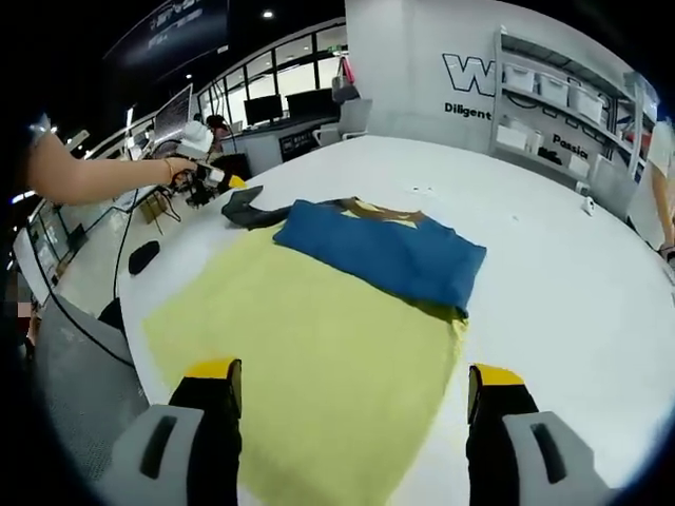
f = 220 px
- Compute the depth of the blue garment in camera coordinates.
- The depth is 11.4 inches.
